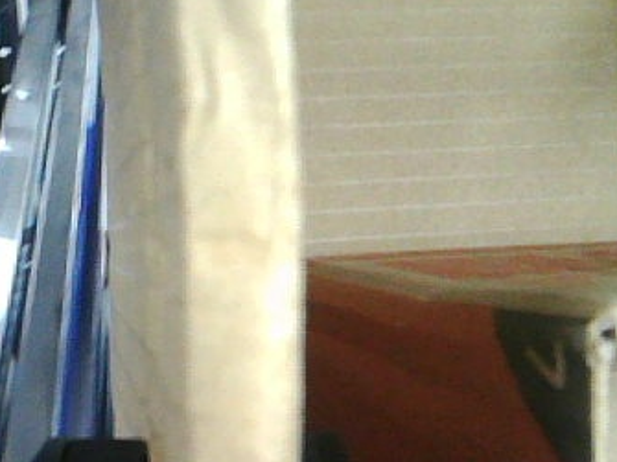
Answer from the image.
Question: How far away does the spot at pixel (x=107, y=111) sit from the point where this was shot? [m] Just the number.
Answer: 0.128

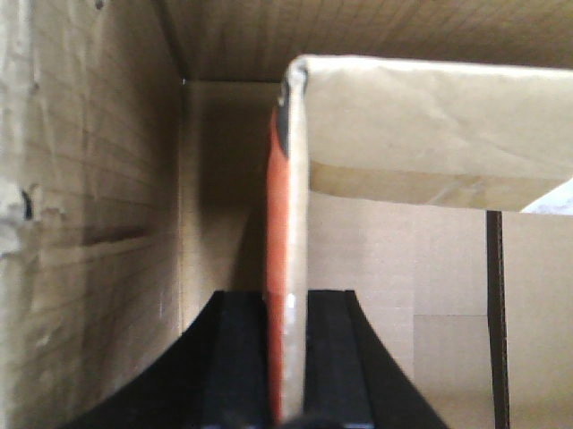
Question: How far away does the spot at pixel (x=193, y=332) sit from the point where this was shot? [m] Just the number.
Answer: 0.087

